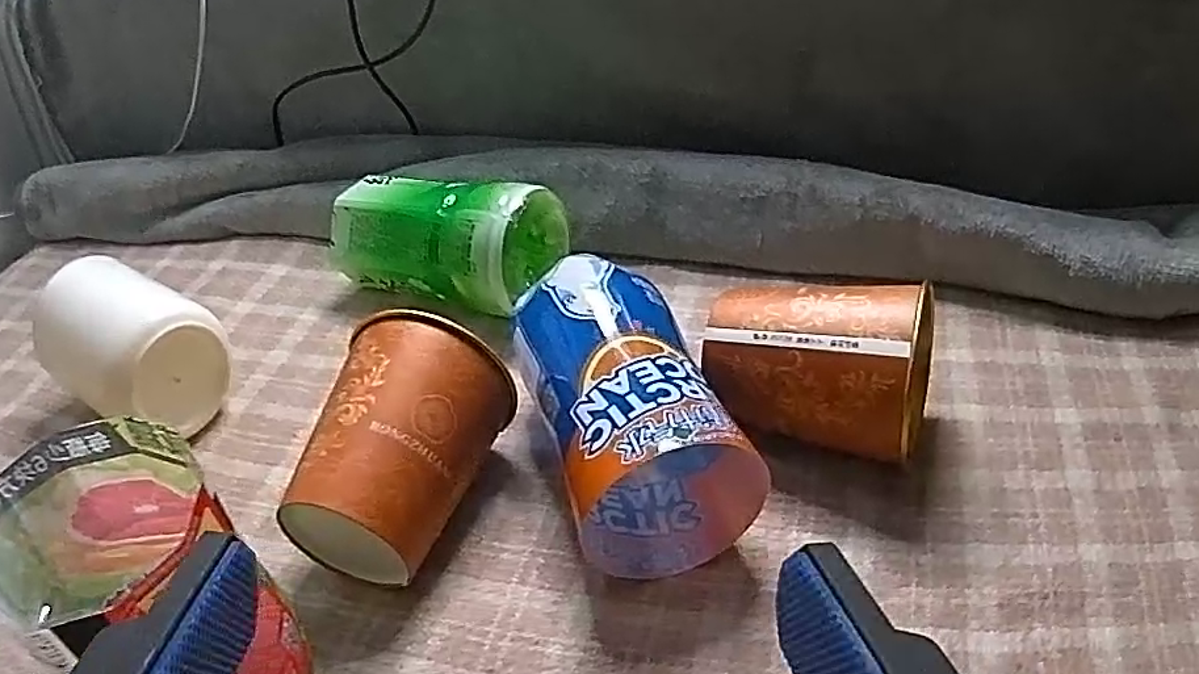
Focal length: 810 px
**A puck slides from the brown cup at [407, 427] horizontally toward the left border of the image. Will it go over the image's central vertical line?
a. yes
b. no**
b

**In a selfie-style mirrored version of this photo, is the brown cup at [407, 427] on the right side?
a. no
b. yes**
b

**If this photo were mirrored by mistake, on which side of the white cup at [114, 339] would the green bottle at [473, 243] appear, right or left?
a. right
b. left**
b

